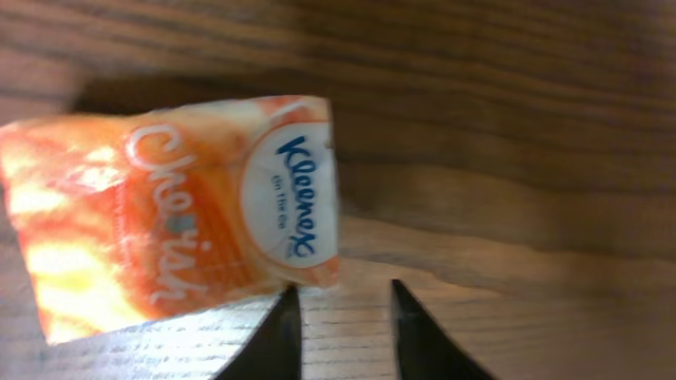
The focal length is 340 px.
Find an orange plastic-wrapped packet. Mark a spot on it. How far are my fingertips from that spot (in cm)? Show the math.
Where the fingertips would meet: at (334, 314), depth: about 9.5 cm
Orange plastic-wrapped packet: at (172, 207), depth: about 7.6 cm
Ahead = object depth - fingertip depth = 7.6 - 9.5 = -1.9 cm
Right of the fingertips: about -3.6 cm
Down from the fingertips: about -3.1 cm
Straight-line distance = sqrt(ahead^2 + right^2 + down^2) = sqrt((-1.9)^2 + (-3.6)^2 + (-3.1)^2) = 5.1 cm
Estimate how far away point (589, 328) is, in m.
0.158
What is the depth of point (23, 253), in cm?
9.9
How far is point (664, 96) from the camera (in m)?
0.145
